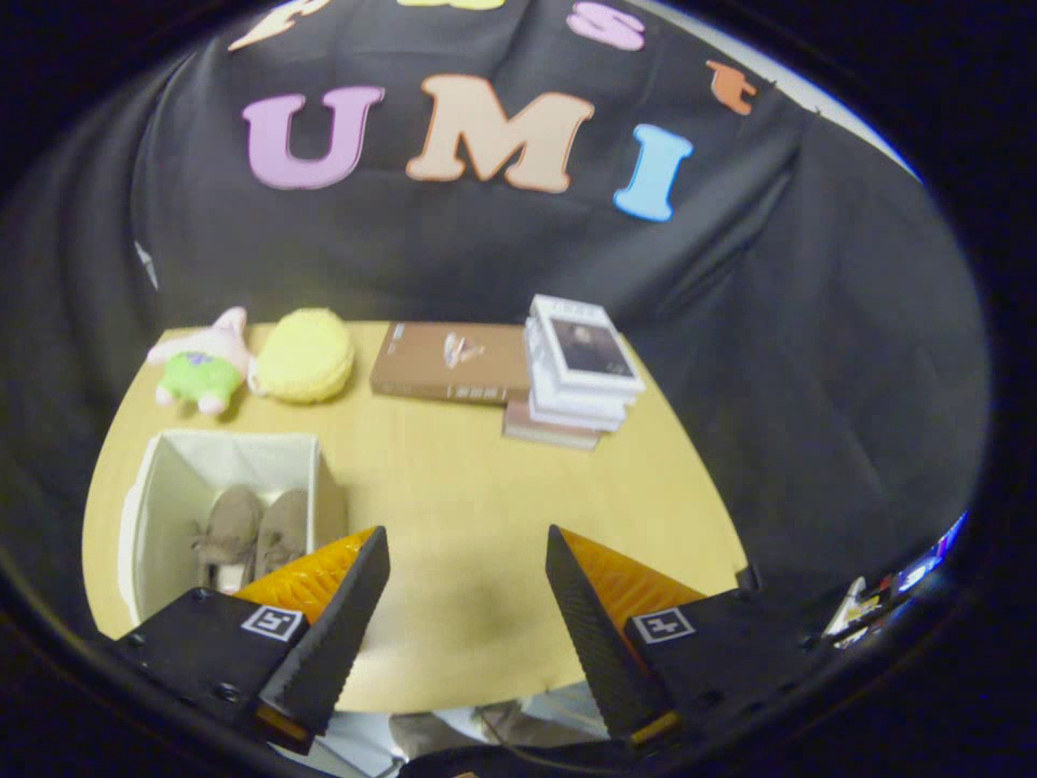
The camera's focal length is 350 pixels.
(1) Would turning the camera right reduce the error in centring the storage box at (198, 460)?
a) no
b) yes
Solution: a) no
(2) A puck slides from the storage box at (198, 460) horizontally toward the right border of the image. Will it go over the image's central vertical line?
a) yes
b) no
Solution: a) yes
